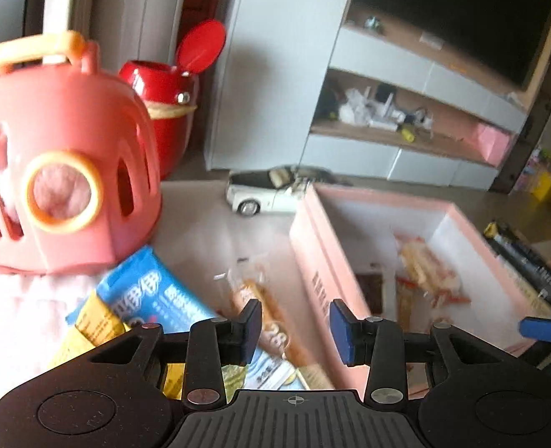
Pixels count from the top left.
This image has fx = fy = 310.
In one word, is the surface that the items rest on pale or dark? Pale
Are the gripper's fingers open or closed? Open, with a gap between them
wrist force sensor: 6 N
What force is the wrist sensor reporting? The wrist sensor is reporting a force of 6 N.
What is the distance between the camera and the spot at (x=52, y=223)? Use m. Just the number. 0.163
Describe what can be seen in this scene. A gripper's dark fingers reach in from the bottom of the view, over a pale surface with some blue and yellow items and a small orange and brown item. To the right is a reddish container with a white inside that holds a few things, and to the left is a large orange-red object. Behind them are a shiny red object and a grey box-like container with items in it.
The loose snack packets near (x=274, y=327) and the spot at (x=307, y=140): which of them is farther from the lens? spot at (x=307, y=140)
